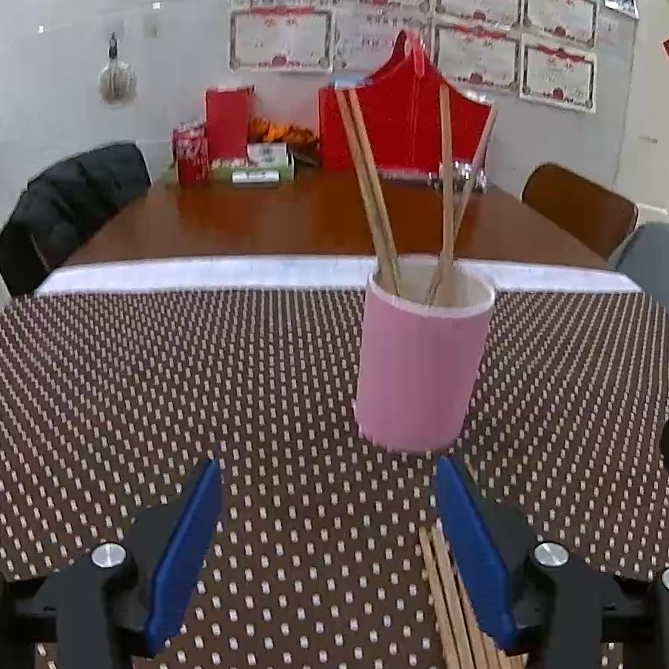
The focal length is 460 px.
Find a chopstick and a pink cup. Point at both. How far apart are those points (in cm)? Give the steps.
Chopstick: at (377, 217), depth: about 29.1 cm
Pink cup: at (422, 354), depth: about 26.0 cm
Difference in the image plane: about 9.2 cm
Depth difference = 29.1 - 26.0 = 3.1 cm
Distance = sqrt(difference in the image plane^2 + depth difference^2) = sqrt(9.2^2 + 3.1^2) = 9.7 cm
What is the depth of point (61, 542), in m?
0.222
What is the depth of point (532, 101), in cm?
111.9
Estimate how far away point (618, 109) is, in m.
1.126
